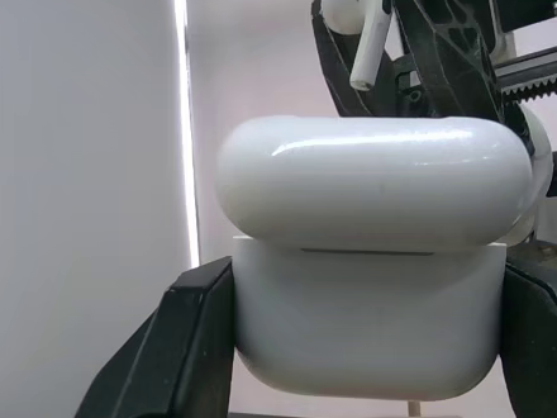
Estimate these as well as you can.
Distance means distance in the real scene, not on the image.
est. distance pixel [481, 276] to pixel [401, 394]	1.0in
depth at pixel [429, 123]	3.0in
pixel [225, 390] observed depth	3.4in
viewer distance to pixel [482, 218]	2.9in
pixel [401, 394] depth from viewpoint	3.4in
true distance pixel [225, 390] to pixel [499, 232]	2.1in
